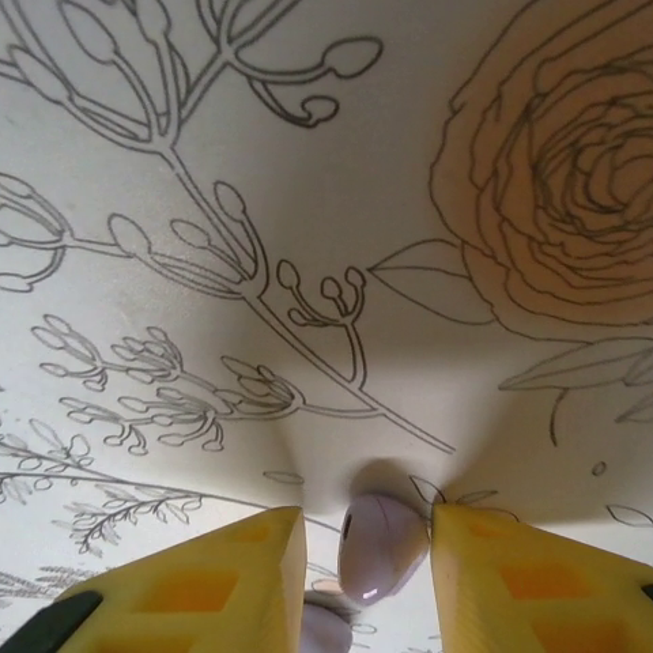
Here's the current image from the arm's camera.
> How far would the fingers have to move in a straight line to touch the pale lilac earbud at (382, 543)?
0.7 centimeters.
